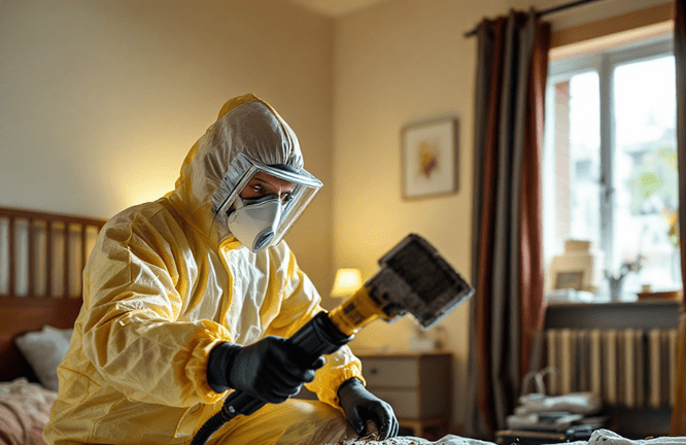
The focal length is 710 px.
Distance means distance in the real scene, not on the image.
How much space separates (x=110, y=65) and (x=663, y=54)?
3082mm

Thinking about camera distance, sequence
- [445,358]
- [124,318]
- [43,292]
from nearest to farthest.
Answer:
[124,318]
[43,292]
[445,358]

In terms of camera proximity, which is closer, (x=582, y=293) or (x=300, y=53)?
(x=582, y=293)

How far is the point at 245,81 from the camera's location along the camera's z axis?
470 cm

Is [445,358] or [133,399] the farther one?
[445,358]

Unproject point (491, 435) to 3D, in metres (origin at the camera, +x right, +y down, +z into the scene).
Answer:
(0.85, 1.22, 4.04)

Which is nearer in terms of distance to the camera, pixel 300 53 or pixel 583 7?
pixel 583 7

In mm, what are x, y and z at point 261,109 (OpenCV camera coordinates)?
(-188, -259, 1621)

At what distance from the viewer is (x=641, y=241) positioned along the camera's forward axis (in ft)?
12.8

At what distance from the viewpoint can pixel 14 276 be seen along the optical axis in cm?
344

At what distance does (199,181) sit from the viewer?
158cm

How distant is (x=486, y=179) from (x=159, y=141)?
195 cm

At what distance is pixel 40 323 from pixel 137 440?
2310 millimetres

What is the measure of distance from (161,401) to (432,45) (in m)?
4.02

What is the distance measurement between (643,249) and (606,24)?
1286 mm

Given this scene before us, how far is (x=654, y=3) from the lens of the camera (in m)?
3.82

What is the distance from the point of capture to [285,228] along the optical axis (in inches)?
67.9

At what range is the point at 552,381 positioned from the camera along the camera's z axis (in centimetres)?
392

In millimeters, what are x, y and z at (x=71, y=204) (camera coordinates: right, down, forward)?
(-1435, -95, 3734)

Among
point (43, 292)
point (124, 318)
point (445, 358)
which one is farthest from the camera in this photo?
point (445, 358)

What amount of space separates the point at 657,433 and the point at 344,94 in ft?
10.0

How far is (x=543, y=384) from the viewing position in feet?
13.0

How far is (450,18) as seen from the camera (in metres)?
4.65
